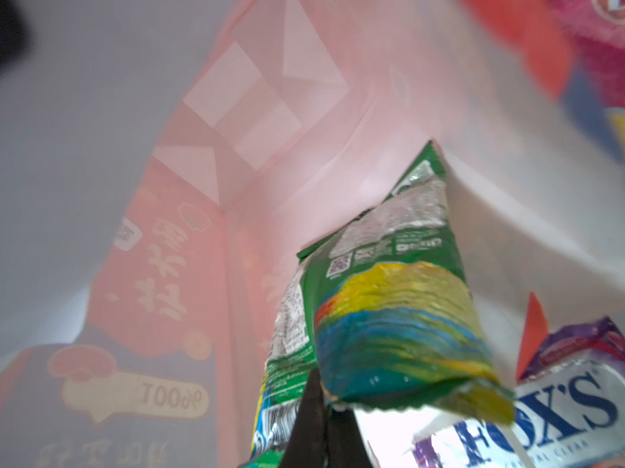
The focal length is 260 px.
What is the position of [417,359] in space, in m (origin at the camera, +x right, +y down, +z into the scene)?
(0.029, 0.032, 0.071)

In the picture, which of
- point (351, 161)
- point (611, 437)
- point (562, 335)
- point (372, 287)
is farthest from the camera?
point (351, 161)

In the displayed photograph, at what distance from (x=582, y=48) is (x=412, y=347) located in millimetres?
180

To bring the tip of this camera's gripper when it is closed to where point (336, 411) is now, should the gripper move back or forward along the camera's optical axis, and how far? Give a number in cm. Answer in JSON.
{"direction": "back", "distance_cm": 2.3}

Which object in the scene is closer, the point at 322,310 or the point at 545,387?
the point at 322,310

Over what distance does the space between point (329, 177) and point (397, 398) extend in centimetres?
21.4

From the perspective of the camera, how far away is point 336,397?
0.245ft

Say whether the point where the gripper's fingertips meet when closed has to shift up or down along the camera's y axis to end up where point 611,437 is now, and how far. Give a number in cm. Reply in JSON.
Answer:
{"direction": "down", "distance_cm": 3.8}

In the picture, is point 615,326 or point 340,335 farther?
point 615,326

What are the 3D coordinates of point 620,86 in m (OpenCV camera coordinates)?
(0.149, -0.067, 0.118)

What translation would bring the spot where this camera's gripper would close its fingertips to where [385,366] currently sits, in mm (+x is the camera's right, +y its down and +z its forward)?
(16, -15, -22)

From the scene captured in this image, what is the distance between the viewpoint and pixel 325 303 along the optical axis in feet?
0.335

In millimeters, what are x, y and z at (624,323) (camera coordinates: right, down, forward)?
(173, 46, 137)

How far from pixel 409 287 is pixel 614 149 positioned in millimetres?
130

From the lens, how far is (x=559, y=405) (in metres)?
0.125

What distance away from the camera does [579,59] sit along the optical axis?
0.132 metres

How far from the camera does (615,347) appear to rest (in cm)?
12.7

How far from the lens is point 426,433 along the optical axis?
0.507ft

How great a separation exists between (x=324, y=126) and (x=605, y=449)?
287 millimetres

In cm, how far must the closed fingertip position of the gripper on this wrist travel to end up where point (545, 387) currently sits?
12.2

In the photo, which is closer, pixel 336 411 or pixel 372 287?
pixel 336 411

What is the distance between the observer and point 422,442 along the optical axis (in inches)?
6.10

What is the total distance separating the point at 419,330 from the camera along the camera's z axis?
7.7cm

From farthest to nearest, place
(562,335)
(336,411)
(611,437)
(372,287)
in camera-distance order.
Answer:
(562,335), (611,437), (372,287), (336,411)

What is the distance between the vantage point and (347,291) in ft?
0.324

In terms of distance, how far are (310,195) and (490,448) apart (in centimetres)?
21.6

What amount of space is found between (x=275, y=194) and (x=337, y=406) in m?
0.239
